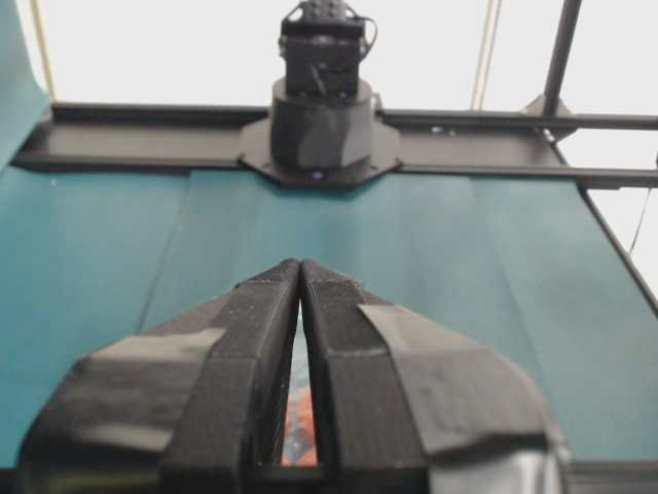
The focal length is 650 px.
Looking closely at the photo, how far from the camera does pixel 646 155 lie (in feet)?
3.091

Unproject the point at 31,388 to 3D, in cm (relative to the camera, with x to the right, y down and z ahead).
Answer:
(-21.4, 10.9, 48.9)

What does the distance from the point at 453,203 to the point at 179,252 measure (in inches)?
12.39

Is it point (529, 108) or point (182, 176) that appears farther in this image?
point (529, 108)

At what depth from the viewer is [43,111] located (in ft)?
3.037

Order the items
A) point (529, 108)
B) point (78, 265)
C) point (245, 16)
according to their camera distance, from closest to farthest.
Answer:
point (78, 265)
point (529, 108)
point (245, 16)

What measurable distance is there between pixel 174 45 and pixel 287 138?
0.644m

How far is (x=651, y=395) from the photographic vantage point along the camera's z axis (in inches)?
19.48

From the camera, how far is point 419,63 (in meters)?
1.306

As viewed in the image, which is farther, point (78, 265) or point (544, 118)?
point (544, 118)

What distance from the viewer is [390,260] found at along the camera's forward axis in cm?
64.6

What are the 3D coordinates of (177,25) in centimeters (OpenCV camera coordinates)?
(-27.5, -42.8, 128.6)

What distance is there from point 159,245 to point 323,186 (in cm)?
20.7

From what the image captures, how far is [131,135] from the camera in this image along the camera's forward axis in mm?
899

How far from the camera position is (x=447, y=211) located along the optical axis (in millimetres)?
732

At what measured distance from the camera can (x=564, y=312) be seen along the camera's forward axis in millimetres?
581

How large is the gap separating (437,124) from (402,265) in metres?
0.372

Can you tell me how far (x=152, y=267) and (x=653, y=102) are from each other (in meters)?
1.042

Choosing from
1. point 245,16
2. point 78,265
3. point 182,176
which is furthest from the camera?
point 245,16

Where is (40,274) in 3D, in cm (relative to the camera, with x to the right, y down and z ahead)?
(-26.1, 3.0, 61.6)

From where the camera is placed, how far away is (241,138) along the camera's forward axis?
86.9cm

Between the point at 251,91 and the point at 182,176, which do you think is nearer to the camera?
the point at 182,176

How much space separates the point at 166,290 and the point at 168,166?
252 mm
